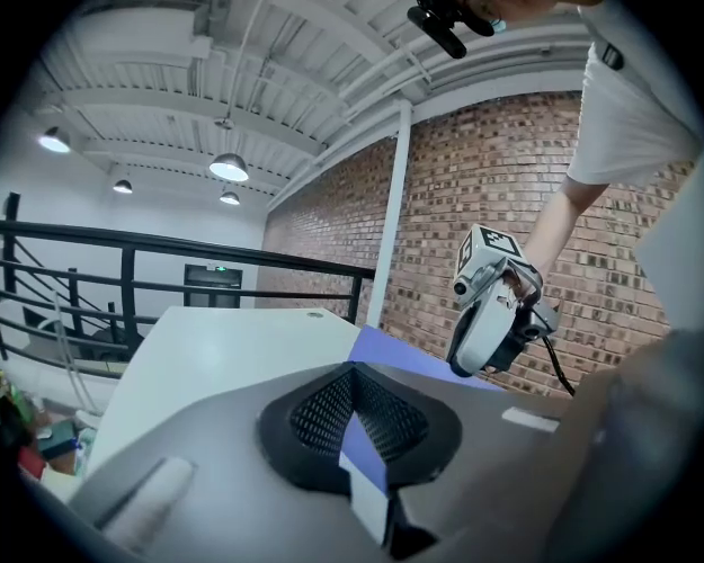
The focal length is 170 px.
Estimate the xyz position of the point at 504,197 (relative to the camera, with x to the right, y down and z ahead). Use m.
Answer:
(0.850, -0.472, 0.705)

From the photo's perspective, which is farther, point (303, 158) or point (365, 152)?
point (303, 158)

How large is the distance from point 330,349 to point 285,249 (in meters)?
3.290

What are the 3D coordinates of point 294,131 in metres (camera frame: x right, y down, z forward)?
(-0.908, -2.357, 2.088)

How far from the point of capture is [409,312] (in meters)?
1.150

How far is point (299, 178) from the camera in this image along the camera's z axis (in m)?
2.889

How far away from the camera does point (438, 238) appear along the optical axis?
1021mm

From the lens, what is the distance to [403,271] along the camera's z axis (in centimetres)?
121.5

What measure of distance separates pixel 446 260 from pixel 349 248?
0.996 m

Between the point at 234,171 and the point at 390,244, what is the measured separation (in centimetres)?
206.2

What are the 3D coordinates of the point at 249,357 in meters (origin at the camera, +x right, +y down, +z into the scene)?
(-0.210, 0.156, 0.304)

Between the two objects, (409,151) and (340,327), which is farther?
(409,151)

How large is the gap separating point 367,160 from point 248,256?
5.258 ft

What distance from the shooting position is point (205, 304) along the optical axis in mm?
4798

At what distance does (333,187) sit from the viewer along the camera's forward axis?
6.899 feet

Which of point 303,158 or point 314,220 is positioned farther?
point 303,158

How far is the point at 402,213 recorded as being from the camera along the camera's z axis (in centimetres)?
125.3

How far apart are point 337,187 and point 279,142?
1274 millimetres

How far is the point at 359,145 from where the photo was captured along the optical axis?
173.2cm

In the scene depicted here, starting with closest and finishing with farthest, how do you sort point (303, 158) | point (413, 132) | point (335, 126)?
point (413, 132) < point (335, 126) < point (303, 158)

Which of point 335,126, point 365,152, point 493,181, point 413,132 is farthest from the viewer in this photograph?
point 335,126

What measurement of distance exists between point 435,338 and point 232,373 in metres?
1.062

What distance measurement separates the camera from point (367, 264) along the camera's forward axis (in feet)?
4.988
